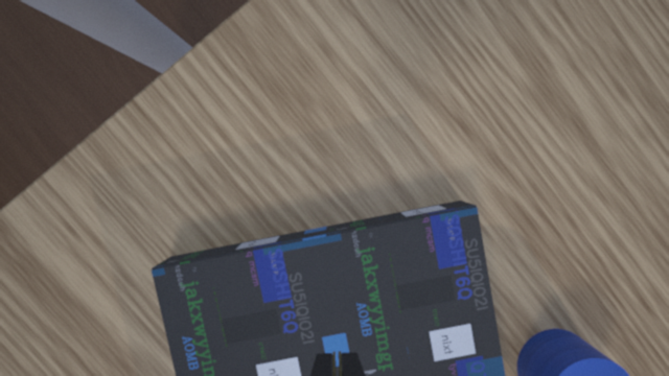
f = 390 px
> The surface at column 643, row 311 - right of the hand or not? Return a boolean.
True
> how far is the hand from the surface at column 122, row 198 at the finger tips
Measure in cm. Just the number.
19.2
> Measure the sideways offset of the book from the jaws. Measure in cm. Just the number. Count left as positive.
-0.2
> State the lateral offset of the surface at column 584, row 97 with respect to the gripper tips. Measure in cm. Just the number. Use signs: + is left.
-16.4
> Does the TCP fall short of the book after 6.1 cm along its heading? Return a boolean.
True
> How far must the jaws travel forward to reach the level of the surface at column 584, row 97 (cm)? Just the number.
12.7
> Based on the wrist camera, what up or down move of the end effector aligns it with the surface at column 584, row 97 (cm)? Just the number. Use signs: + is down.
-11.2
